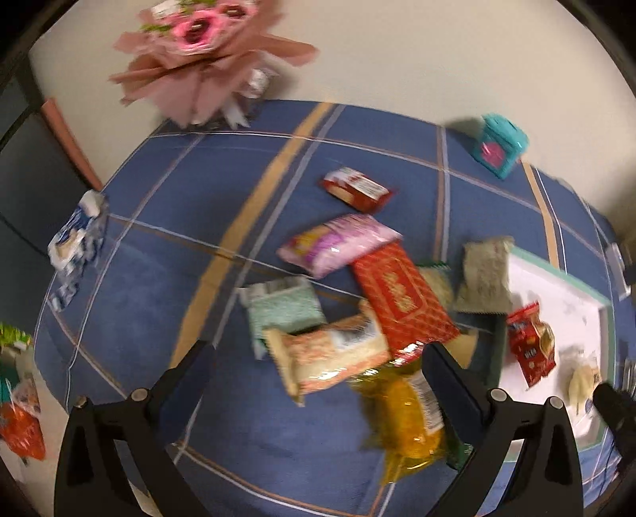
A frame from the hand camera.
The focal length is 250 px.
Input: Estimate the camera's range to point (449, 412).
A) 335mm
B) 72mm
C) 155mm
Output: B) 72mm
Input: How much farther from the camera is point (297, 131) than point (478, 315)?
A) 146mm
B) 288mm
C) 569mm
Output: A) 146mm
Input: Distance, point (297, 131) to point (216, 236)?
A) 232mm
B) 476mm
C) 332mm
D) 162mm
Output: A) 232mm
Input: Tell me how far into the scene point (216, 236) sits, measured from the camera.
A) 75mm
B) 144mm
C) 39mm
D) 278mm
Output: D) 278mm
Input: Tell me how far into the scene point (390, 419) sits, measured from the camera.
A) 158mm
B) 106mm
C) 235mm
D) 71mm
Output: A) 158mm
